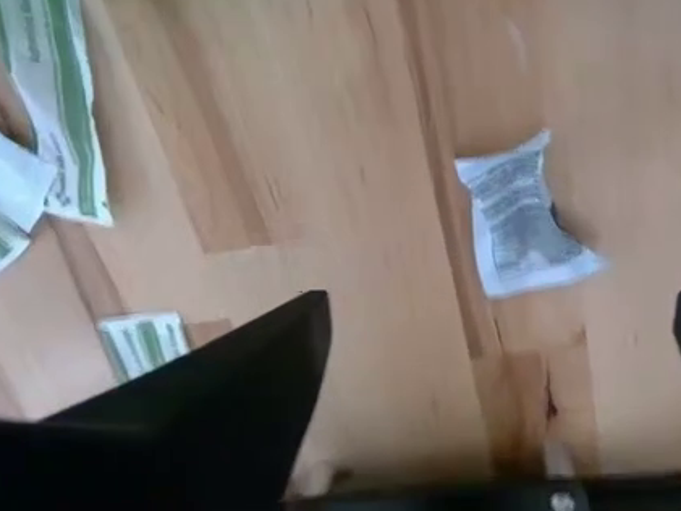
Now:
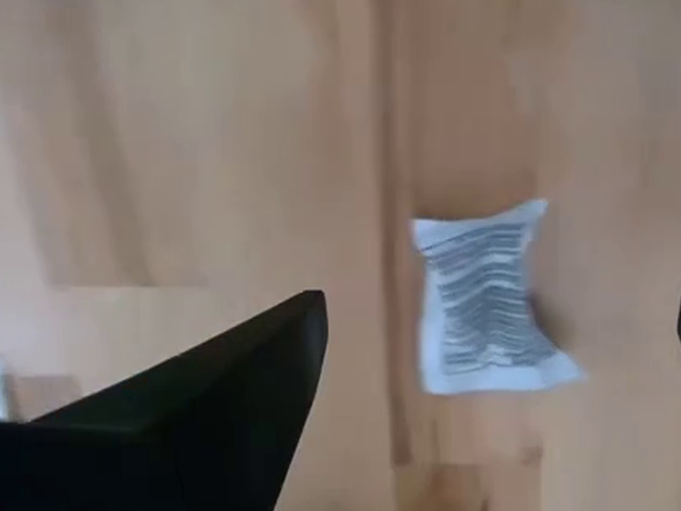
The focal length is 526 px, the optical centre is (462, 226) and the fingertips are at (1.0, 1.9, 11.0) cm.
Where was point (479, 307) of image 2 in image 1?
[516, 222]
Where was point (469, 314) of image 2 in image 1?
[509, 229]
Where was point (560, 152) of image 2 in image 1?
[557, 90]
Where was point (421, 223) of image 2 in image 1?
[460, 164]
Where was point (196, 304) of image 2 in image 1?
[303, 253]
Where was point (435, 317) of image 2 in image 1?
[484, 234]
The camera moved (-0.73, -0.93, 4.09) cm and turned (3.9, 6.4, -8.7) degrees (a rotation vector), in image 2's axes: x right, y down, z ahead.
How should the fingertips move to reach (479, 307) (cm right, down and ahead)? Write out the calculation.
Match in image 1: (516, 222)
Lens distortion: small
Corrected for the turn = (516, 222) rotated by (-3.9, -6.4, 8.7) degrees = (455, 261)
Disparity in y = 261 - 307 = -46 px
Pixels from centre = 261 - 226 = 35 px
Depth = (focal length * move down - pixels from centre * move ahead) / disparity = (526 * (-0.93) - 35 * 4.09) / (-46) = (-489.18 - 143.15) / (-46) = -632.33 / (-46) = 13.7 cm
Right of the camera = (x - centre x) * depth / focal length = (479 - 462) * 13.7 / 526 = 0.4 cm
Down from the camera = (y - centre y) * depth / focal length = (307 - 226) * 13.7 / 526 = 2.1 cm
From the fingertips = (right, down, depth) - fingertips = (0.4, 2.1, 13.7) - (1.0, 1.9, 11.0) = (-0.6, 0.2, 2.7) cm
Would closing now pinch that exact spot? no
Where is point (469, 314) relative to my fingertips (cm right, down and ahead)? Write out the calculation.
Match in image 1: (509, 229)
Lens distortion: small
Corrected for the turn = (509, 229) rotated by (-3.9, -6.4, 8.7) degrees = (447, 267)
Disparity in y = 267 - 314 = -47 px
Pixels from centre = 267 - 226 = 41 px
Depth = (focal length * move down - pixels from centre * move ahead) / disparity = (526 * (-0.93) - 41 * 4.09) / (-47) = (-489.18 - 167.69) / (-47) = -656.87 / (-47) = 14.0 cm
Right of the camera = (x - centre x) * depth / focal length = (469 - 462) * 14.0 / 526 = 0.2 cm
Down from the camera = (y - centre y) * depth / focal length = (314 - 226) * 14.0 / 526 = 2.3 cm
From the fingertips = (right, down, depth) - fingertips = (0.2, 2.3, 14.0) - (1.0, 1.9, 11.0) = (-0.8, 0.4, 3.0) cm
Would closing now pinch that exact spot? no
